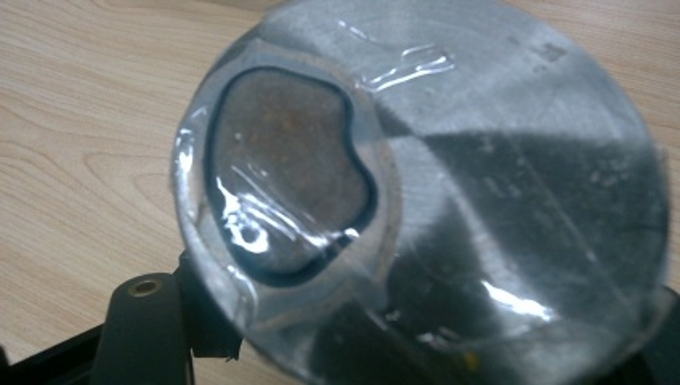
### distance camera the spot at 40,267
~5.4 in

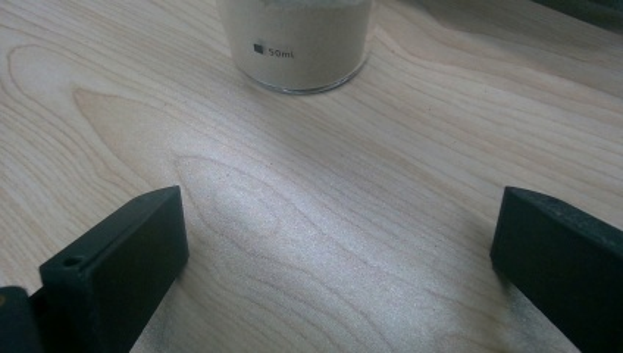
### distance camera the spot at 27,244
~3.8 in

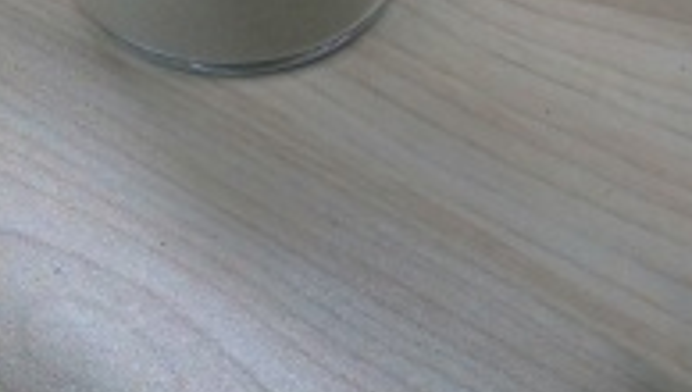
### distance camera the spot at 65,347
~3.8 in

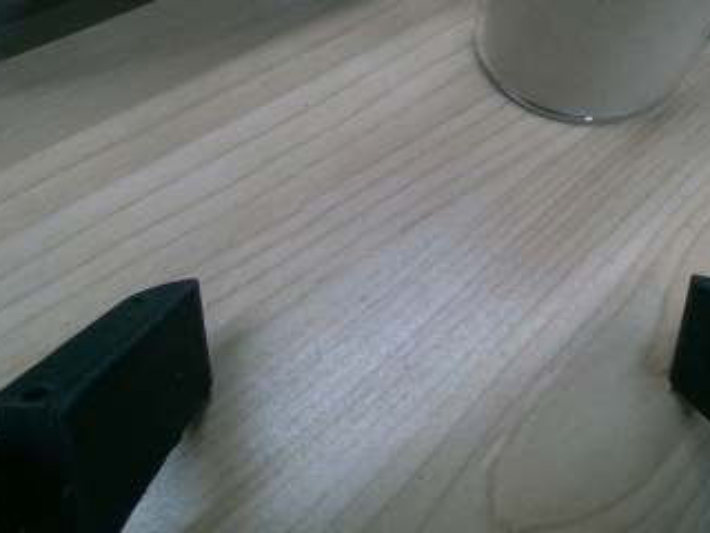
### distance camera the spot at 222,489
~3.4 in

